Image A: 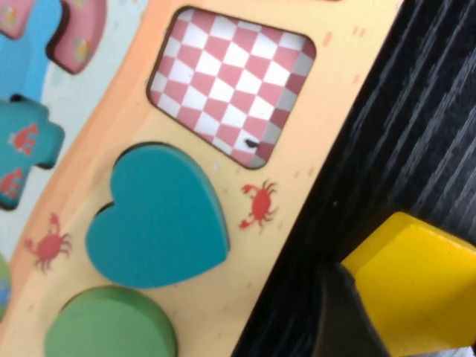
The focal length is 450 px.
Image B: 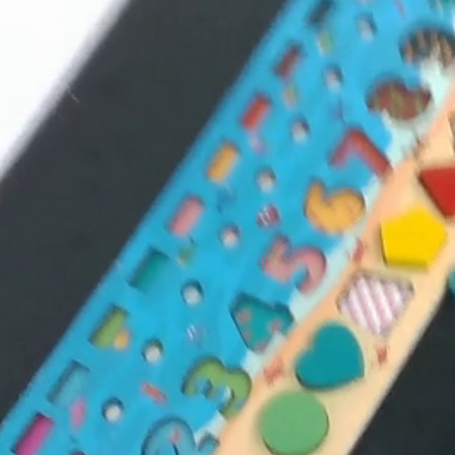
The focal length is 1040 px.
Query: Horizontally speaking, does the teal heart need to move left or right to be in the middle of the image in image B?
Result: left
